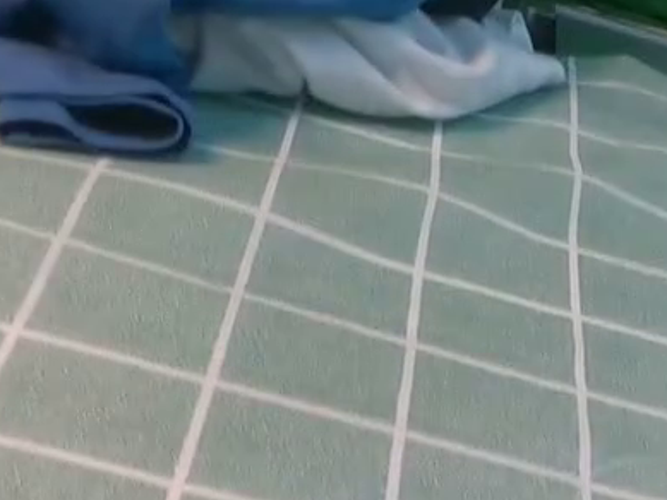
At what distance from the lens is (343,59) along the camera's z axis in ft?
1.683

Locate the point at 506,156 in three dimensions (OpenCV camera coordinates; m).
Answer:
(0.060, -0.032, 0.533)

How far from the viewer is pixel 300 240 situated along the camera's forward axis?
0.458m

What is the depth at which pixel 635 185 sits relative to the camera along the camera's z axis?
0.538 metres

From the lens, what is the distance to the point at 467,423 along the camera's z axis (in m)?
0.398

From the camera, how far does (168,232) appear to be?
44.5cm

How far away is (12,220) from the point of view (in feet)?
1.421

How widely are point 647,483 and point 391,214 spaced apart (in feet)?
0.429

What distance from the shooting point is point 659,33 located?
26.26 inches

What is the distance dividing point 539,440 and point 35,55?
0.634 feet

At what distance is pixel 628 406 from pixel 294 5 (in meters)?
0.168

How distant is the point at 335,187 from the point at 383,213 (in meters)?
0.019

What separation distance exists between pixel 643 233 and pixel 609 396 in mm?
102

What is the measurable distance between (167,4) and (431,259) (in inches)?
4.28

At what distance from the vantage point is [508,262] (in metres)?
0.473

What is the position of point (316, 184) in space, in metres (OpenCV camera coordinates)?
(-0.005, -0.021, 0.488)

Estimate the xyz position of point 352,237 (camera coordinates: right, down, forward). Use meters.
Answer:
(0.006, -0.004, 0.466)

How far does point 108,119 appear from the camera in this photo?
0.475 m
